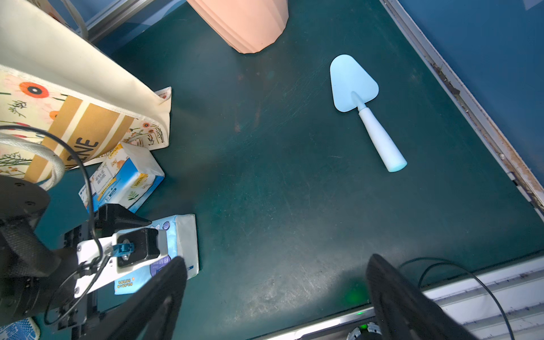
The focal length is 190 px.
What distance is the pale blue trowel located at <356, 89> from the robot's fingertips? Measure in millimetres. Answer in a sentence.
The straight-line distance between the gripper tips and the pale blue trowel located at <356, 89> is 321 millimetres.
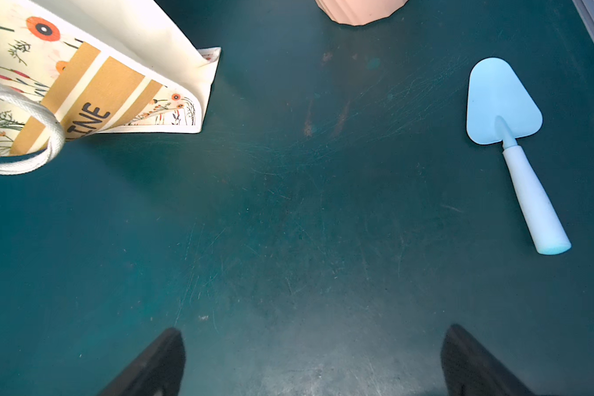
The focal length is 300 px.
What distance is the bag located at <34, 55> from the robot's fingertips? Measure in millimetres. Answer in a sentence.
The straight-line distance between the gripper tips and the bag located at <34, 55> is 395 millimetres.
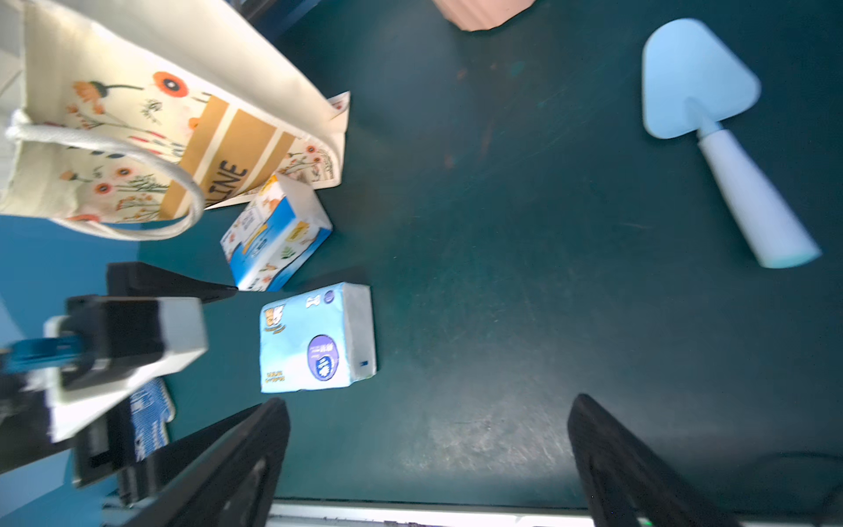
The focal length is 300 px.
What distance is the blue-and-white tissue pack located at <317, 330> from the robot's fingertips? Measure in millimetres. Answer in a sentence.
The straight-line distance between the gripper tips and the blue-and-white tissue pack located at <317, 330> is 262 millimetres.
